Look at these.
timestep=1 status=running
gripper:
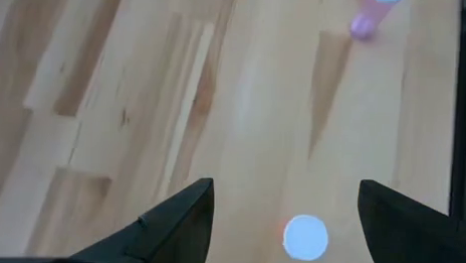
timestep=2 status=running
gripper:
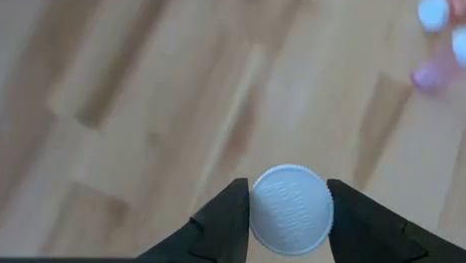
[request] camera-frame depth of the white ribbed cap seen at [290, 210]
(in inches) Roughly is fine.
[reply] Somewhere near 4 inches.
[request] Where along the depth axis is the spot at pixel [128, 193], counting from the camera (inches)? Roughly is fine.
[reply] Maybe 10 inches.
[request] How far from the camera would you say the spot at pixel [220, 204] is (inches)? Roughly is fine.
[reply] Somewhere near 3 inches.
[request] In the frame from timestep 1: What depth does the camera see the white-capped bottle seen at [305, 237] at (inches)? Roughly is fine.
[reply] It's 7 inches away.
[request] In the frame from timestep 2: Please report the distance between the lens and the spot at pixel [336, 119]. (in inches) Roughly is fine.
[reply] 10 inches.
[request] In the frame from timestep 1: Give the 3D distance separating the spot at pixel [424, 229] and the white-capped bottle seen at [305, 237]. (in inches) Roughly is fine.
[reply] It comes to 5 inches.
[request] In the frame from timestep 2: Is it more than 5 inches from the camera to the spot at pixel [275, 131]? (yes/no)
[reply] Yes
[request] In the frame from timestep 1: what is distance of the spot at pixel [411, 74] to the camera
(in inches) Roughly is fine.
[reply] 11 inches.
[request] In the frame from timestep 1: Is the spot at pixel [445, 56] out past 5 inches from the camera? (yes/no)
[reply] Yes
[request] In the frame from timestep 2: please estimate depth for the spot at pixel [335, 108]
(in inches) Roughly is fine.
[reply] The spot at pixel [335, 108] sits about 10 inches away.
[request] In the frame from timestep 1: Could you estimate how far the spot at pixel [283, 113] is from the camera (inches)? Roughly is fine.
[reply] About 11 inches.
